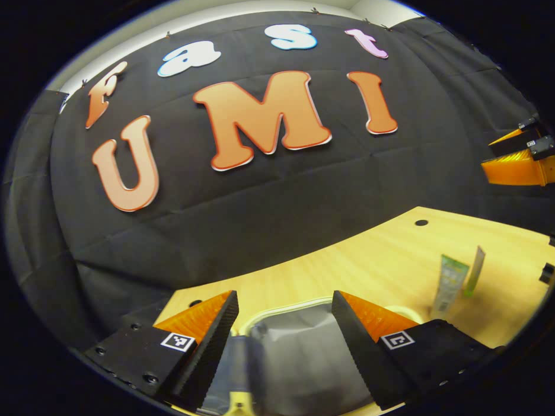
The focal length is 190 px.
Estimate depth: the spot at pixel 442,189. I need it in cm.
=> Approximately 68.4 cm.
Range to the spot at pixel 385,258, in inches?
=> Approximately 19.5 in.
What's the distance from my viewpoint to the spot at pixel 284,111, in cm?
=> Approximately 52.1 cm.
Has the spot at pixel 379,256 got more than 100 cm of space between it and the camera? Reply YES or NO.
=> NO.
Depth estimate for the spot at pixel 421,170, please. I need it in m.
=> Approximately 0.648 m.
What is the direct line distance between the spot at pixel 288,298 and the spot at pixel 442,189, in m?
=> Approximately 0.916 m.
